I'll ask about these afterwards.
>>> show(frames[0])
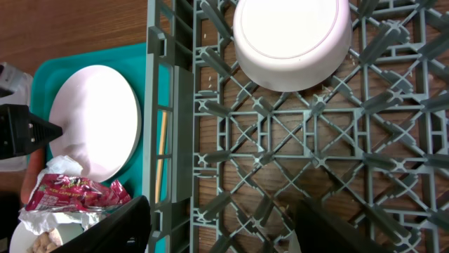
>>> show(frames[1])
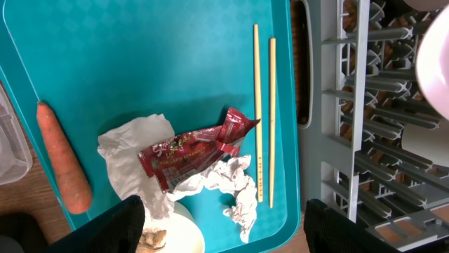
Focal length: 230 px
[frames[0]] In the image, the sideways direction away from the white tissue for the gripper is right.
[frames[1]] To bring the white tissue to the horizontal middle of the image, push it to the right.
